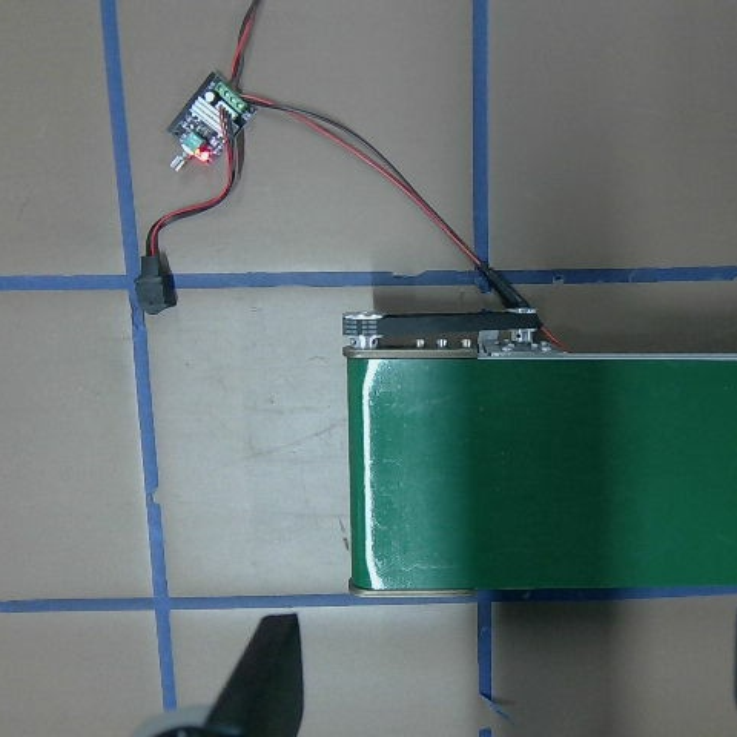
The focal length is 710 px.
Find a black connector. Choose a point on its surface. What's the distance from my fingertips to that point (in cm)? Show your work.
Where the fingertips would meet: pixel (512, 626), depth ≈ 16.0 cm
Black connector: pixel (154, 283), depth ≈ 47.3 cm
Forward = object depth - fingertip depth = 47.3 - 16.0 = 31.3 cm
Right of the fingertips ≈ -21.3 cm
Down from the fingertips ≈ -11.6 cm
Total distance = sqrt(forward^2 + right^2 + down^2) = sqrt(31.3^2 + (-21.3)^2 + (-11.6)^2) = 39.6 cm
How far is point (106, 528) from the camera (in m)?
0.52
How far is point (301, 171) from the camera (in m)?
0.48
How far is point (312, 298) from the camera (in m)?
0.49
